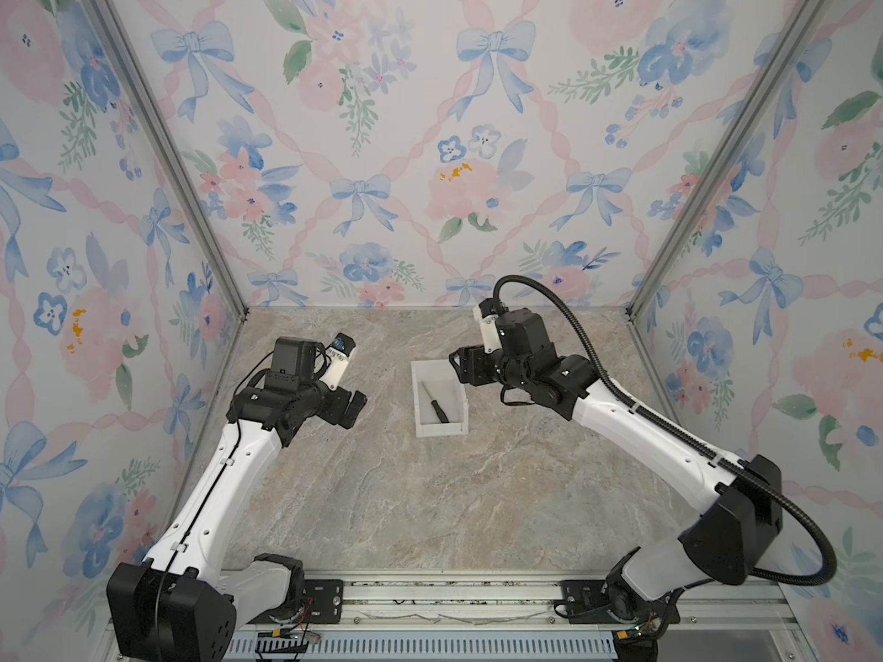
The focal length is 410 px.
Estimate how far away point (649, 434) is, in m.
0.486
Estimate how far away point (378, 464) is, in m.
0.928
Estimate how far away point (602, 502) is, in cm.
87.0
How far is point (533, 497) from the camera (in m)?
0.883
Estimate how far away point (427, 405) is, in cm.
102.5
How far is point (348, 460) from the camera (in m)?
0.934
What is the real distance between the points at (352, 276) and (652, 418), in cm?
87.1
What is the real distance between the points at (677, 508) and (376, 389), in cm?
71.6
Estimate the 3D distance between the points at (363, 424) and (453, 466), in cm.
23.7
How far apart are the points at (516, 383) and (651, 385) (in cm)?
63.8
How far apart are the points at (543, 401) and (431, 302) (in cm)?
72.4
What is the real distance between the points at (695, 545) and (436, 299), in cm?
89.7
